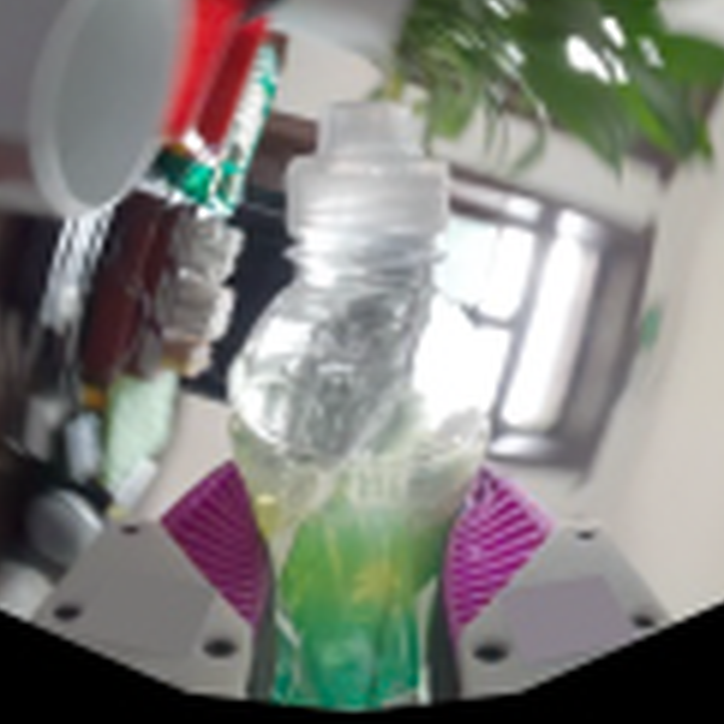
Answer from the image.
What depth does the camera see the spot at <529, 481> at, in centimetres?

348 centimetres

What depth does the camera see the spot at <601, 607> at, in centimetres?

8 centimetres

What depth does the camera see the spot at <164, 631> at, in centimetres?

7 centimetres

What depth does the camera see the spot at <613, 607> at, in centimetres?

8 centimetres

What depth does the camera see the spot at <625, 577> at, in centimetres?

8 centimetres

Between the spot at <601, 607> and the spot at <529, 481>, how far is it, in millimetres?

3676 millimetres

